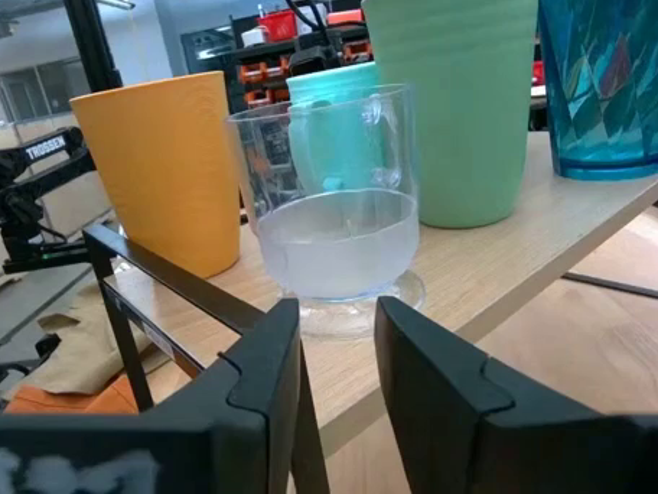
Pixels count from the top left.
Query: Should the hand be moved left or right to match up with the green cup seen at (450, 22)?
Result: right
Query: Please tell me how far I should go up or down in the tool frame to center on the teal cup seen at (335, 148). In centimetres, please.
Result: up 2.9 centimetres
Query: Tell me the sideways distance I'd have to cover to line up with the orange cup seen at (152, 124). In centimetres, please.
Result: left 7.5 centimetres
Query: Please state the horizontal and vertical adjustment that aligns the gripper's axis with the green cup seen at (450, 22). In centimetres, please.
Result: right 6.2 centimetres; up 7.2 centimetres
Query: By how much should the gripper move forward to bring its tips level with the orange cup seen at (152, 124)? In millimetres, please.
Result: approx. 125 millimetres
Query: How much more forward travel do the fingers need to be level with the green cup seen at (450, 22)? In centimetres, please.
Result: approx. 13.5 centimetres
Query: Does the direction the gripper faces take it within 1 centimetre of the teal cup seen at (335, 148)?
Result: no
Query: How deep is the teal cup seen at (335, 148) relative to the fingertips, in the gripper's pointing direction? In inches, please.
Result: approx. 2.3 inches
